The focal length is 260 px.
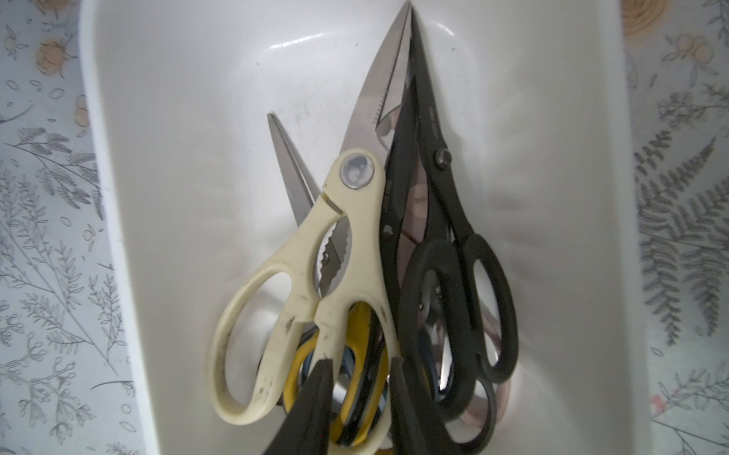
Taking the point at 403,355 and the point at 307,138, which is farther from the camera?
the point at 307,138

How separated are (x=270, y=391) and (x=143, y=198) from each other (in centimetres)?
8.4

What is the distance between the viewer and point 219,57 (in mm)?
136

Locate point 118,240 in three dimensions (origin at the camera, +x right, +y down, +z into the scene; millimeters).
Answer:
(-84, 4, 88)

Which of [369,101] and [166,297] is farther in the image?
[369,101]

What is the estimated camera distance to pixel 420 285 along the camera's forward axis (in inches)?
3.92

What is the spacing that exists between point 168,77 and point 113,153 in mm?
40

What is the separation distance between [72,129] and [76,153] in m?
0.014

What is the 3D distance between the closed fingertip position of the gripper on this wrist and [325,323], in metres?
0.022

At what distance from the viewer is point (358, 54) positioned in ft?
0.455

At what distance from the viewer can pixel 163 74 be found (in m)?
0.105

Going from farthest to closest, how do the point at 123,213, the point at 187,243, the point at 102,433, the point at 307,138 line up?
the point at 102,433 > the point at 307,138 > the point at 187,243 > the point at 123,213

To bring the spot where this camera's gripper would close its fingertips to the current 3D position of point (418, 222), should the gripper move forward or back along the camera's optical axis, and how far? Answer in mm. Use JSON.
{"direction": "forward", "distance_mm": 21}

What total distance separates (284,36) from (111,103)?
0.090 metres

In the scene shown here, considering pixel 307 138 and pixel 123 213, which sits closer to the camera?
pixel 123 213

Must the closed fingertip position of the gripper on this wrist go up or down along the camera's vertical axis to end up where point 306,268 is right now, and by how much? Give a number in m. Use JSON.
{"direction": "up", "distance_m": 0.034}

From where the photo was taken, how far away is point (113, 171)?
0.088 metres

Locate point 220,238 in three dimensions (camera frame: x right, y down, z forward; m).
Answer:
(-0.071, 0.005, 0.129)

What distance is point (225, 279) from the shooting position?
0.129 m

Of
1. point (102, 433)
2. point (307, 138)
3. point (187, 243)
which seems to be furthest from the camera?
point (102, 433)

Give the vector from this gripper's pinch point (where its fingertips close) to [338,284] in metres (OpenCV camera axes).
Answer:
(-0.010, -0.029, 0.008)

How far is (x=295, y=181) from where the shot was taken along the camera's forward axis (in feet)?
0.475

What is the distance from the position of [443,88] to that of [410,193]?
62 millimetres

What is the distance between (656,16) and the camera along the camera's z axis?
129mm

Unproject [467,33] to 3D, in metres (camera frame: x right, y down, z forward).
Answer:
(0.056, -0.095, 0.134)

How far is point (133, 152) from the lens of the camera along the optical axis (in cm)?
9.3
